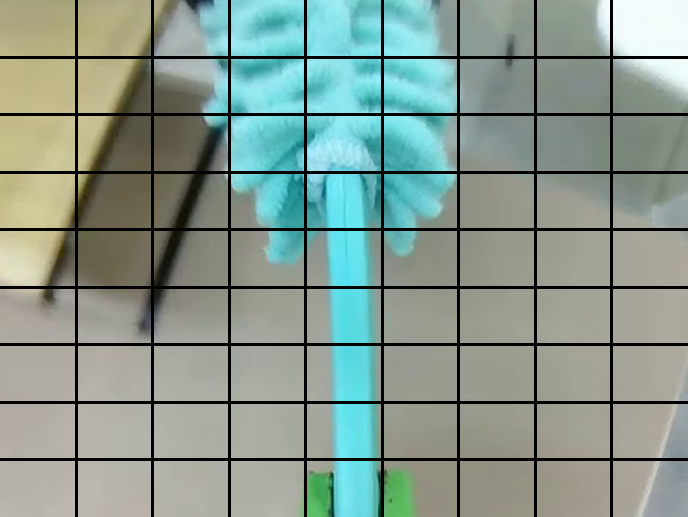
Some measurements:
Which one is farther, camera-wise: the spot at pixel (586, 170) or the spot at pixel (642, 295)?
the spot at pixel (586, 170)
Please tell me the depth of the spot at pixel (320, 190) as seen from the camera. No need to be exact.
6 inches
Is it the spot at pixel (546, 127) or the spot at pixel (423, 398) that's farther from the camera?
the spot at pixel (546, 127)
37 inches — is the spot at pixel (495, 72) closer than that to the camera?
nope
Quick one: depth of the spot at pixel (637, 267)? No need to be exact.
17 inches
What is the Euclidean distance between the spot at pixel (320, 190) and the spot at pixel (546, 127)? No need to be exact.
53 inches
